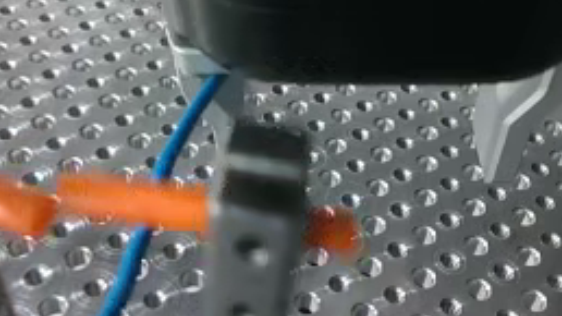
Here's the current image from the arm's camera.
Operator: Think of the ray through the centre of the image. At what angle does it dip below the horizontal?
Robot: about 45°
